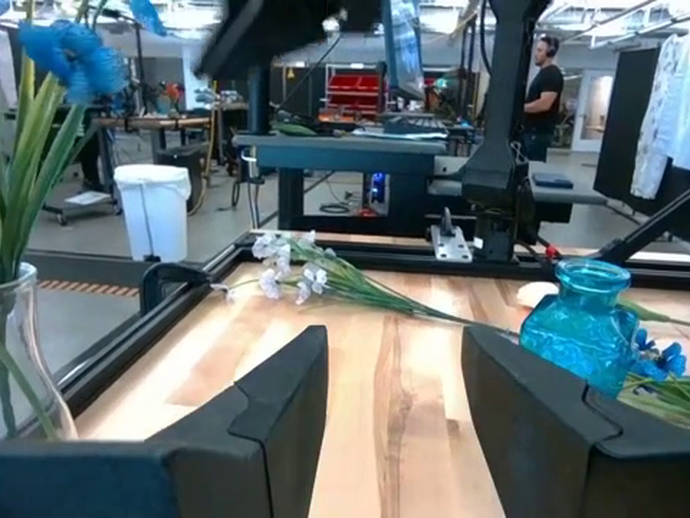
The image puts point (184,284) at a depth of 54.8 centimeters.
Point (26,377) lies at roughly 23.7 centimeters from the camera.
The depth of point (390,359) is 43.8 centimeters.
